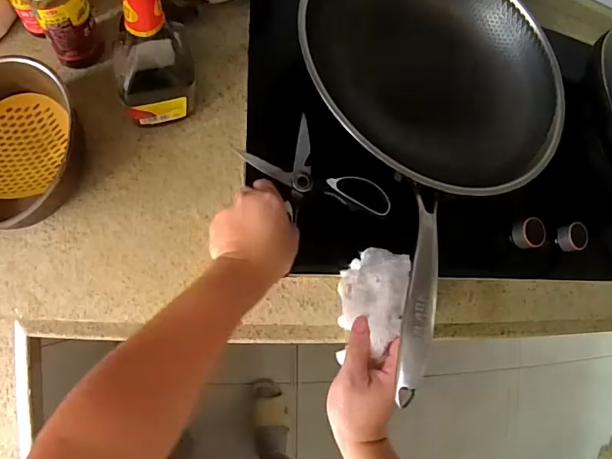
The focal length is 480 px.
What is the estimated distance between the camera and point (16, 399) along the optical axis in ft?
1.521

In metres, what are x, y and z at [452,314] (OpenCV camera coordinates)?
(0.192, 0.107, 0.593)

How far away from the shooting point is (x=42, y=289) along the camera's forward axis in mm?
493

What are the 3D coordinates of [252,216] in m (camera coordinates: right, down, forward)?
(-0.051, -0.013, 0.455)

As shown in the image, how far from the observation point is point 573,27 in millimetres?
736

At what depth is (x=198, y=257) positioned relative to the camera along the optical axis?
21.20 inches

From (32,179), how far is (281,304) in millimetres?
330

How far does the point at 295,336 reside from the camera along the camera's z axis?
21.48 inches

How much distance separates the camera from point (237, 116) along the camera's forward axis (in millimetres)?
574

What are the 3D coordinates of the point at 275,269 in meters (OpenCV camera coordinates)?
(-0.029, 0.039, 0.452)

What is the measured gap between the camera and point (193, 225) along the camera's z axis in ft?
1.782

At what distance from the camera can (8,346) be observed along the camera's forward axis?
0.473m

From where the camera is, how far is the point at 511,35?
0.550 meters

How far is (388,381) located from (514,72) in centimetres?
43.1
